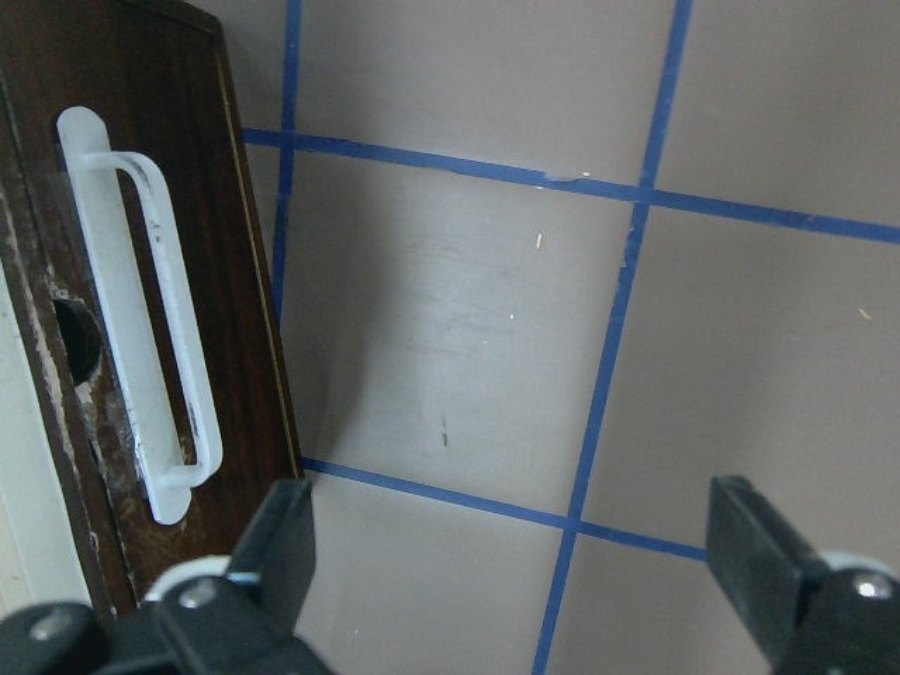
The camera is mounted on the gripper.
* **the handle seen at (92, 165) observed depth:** 29.1 centimeters.
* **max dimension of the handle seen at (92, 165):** 17.9 centimeters.
